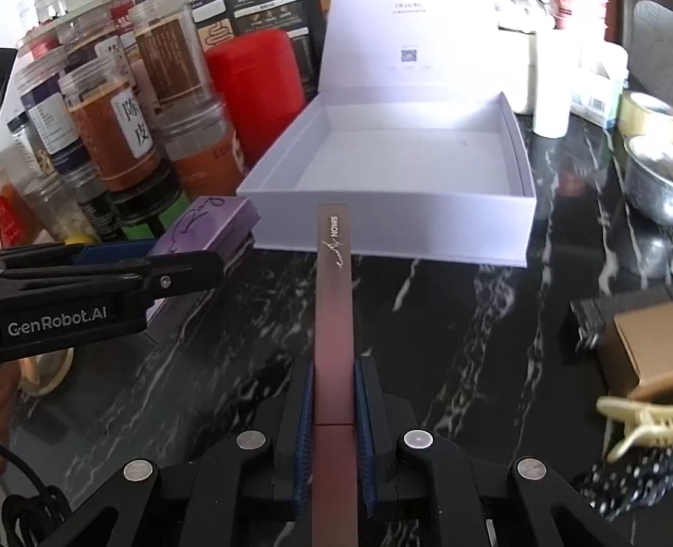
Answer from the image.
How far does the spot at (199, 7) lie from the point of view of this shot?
About 0.365 m.
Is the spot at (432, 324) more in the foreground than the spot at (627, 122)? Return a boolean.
True
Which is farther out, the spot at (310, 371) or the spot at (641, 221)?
The spot at (641, 221).
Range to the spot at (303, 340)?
About 0.243 m.
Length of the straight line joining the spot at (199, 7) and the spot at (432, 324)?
About 0.464 m.
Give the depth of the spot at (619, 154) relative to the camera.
About 0.334 m.
